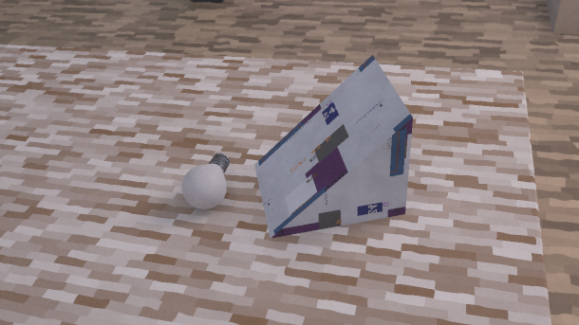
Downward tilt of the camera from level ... 39°
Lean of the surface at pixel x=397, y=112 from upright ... 50°
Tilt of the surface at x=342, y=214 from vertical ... 0°
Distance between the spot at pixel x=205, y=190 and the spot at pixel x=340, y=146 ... 118 millimetres
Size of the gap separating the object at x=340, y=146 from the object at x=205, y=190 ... 28 millimetres
